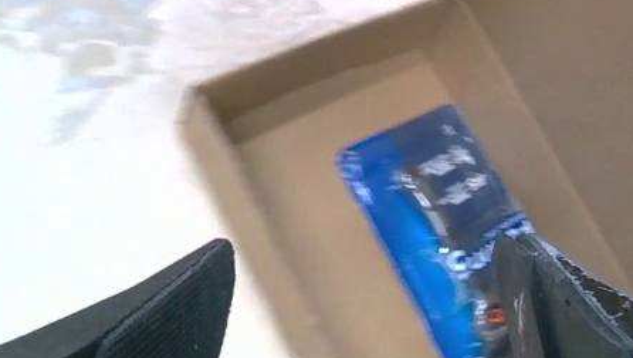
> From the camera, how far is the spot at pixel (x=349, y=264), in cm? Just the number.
37.0
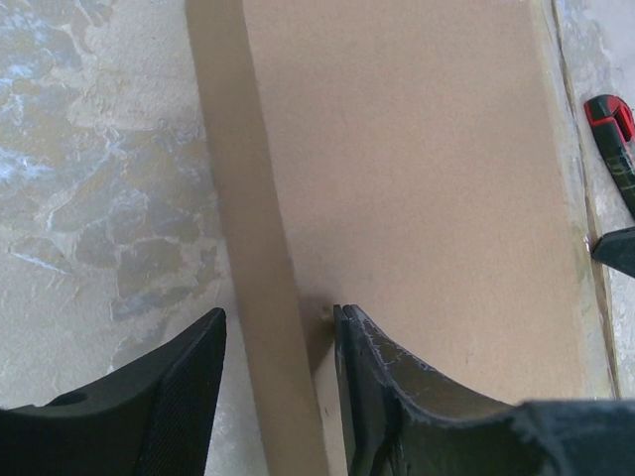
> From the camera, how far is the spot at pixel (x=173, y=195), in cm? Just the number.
18.7
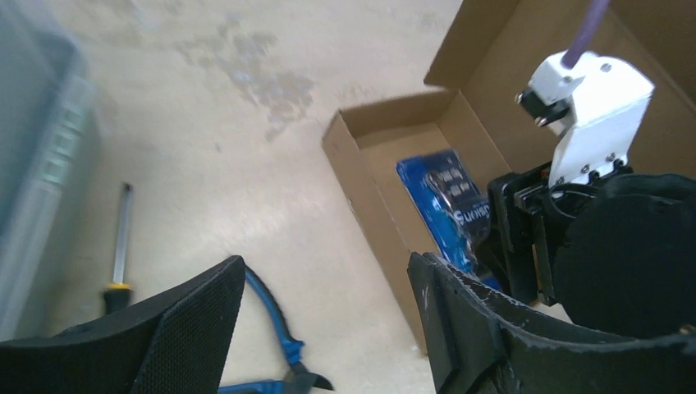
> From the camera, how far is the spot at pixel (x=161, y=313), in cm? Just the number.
8.2
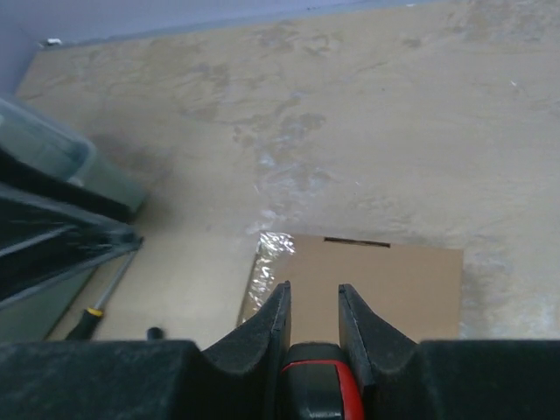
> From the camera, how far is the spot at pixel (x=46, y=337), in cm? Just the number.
49.2
